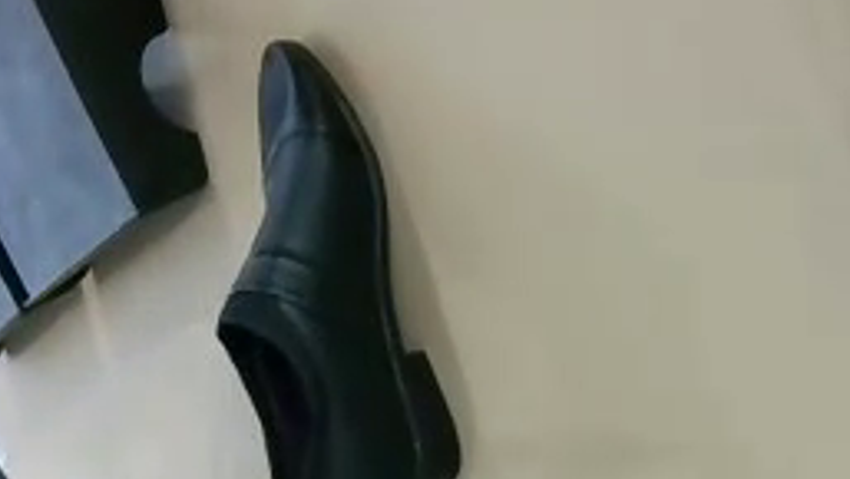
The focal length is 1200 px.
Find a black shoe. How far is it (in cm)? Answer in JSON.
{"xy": [352, 411], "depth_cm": 59.7}
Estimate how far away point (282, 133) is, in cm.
65.0
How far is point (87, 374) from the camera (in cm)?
98.7
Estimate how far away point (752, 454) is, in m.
0.506
